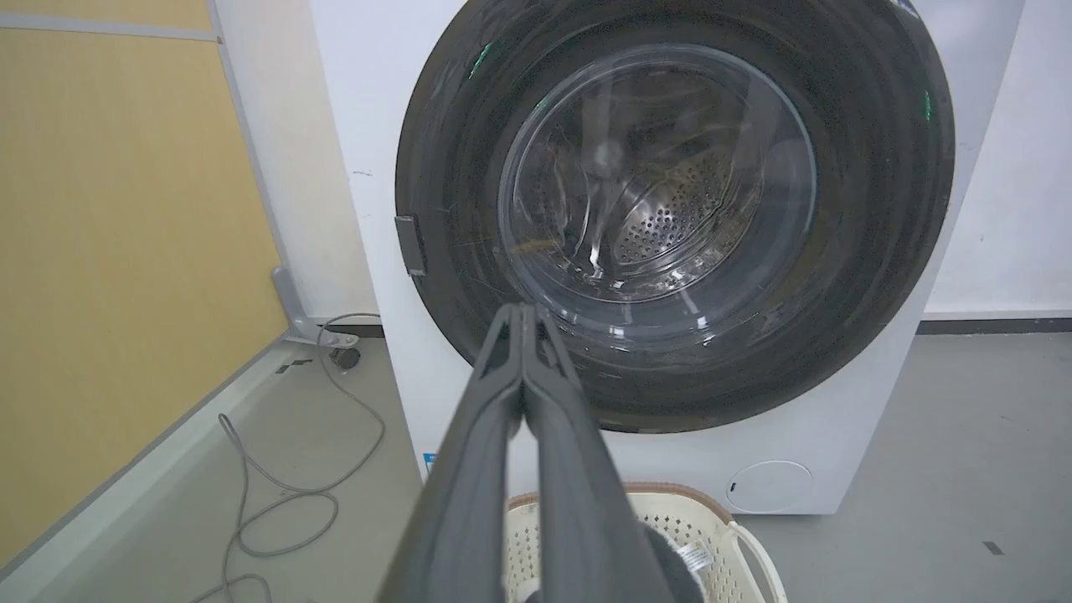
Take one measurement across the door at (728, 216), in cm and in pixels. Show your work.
Real span ~ 48.9 cm
Edges: (399, 216), (944, 216)
Span in pixels = 944 - 399 = 545 px
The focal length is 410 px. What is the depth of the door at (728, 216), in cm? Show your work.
Depth = focal length * real span / span in pixels = 410 * 48.9 / 545 = 36.8 cm
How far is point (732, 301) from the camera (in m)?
0.46
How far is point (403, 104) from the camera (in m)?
0.39
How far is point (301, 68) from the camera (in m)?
0.88
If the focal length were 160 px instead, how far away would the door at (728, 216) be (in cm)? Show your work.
Depth = focal length * real span / span in pixels = 160 * 48.9 / 545 = 14.4 cm
